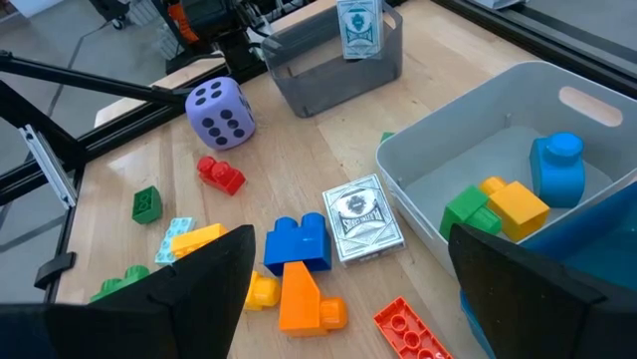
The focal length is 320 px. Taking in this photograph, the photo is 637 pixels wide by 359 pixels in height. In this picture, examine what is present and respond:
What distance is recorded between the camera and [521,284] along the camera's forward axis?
0.07 m

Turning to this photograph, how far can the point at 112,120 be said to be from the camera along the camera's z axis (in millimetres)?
636

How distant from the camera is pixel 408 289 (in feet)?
0.97

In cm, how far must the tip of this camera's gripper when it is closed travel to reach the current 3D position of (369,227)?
22.4

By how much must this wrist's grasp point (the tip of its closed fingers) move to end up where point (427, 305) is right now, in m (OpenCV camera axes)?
(0.085, 0.092, 0.175)

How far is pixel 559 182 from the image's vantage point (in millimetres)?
279

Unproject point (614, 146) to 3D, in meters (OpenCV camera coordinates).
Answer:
(0.259, -0.031, 0.280)

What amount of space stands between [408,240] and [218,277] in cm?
27.5

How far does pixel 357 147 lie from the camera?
1.392 feet

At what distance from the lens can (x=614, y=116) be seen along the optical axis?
0.27 meters

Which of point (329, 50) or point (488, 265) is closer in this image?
point (488, 265)

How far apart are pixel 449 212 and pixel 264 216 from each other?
0.22 meters

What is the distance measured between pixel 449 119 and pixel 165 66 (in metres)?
2.84

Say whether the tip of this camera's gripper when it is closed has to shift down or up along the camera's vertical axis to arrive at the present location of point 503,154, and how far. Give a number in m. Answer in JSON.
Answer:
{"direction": "up", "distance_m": 0.048}

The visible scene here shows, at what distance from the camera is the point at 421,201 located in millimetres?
345

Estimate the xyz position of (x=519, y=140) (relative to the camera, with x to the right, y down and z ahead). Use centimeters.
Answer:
(22.1, -4.6, 35.4)

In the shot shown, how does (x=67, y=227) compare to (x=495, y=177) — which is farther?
(x=67, y=227)

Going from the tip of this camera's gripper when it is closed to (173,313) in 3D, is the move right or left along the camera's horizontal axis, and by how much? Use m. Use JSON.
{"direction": "left", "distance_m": 0.038}

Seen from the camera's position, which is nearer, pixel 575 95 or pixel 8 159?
pixel 575 95

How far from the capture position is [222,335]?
8.1 cm

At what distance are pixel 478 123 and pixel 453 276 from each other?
16.8 centimetres

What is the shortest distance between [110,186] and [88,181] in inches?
2.68

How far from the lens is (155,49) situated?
9.860ft

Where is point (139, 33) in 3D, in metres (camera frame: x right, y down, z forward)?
(-1.923, -1.576, 3.401)

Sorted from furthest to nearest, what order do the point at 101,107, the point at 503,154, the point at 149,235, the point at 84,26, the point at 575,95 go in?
the point at 84,26
the point at 101,107
the point at 149,235
the point at 503,154
the point at 575,95

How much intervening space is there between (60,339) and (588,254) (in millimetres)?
345

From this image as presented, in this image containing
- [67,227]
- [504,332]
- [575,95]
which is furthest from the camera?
[67,227]
